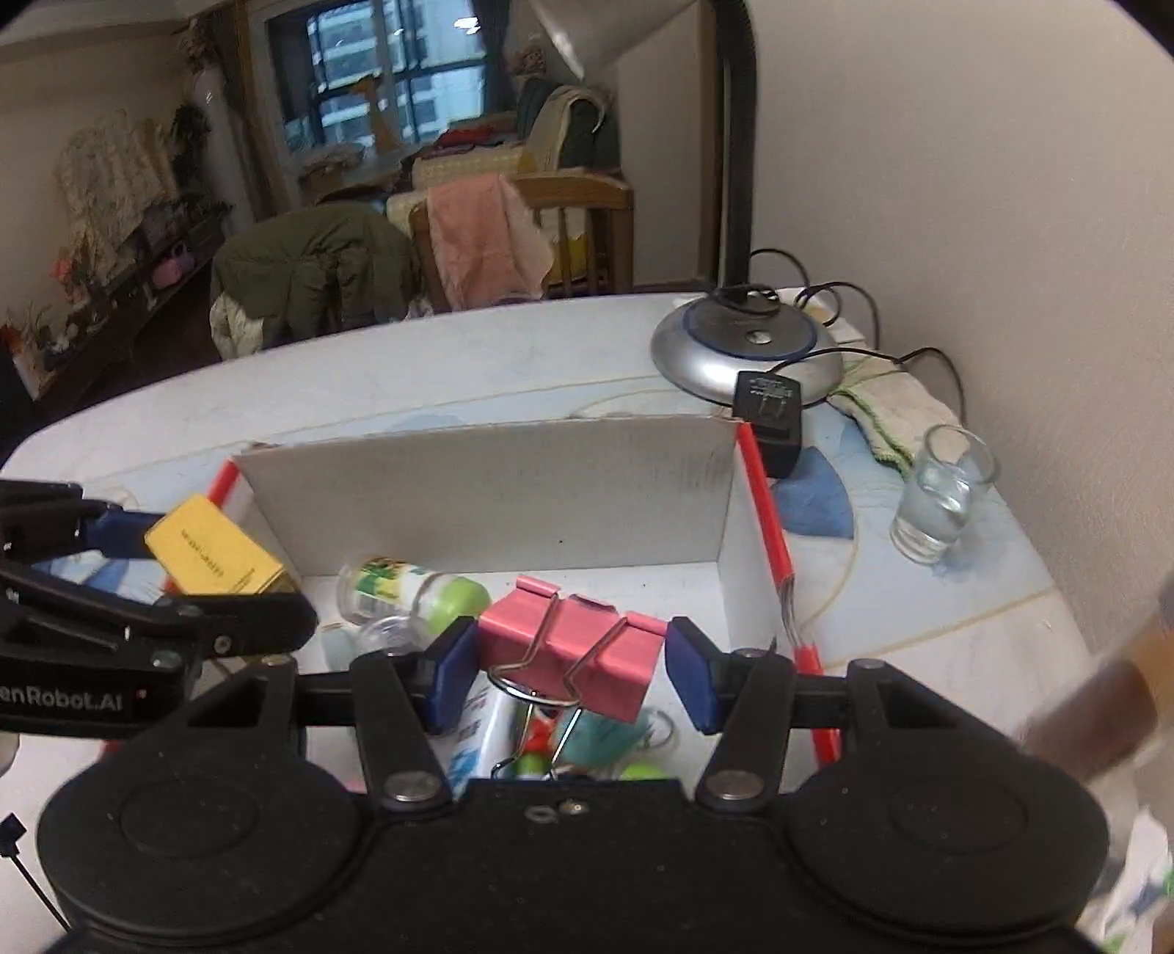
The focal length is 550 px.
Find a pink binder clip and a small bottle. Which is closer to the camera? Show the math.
Pink binder clip: pixel (566, 650), depth: about 13.5 cm
Small bottle: pixel (412, 591), depth: about 27.7 cm
Depths: 13.5 < 27.7
Closer: pink binder clip
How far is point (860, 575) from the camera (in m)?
0.317
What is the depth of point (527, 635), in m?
0.135
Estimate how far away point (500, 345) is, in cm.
53.8
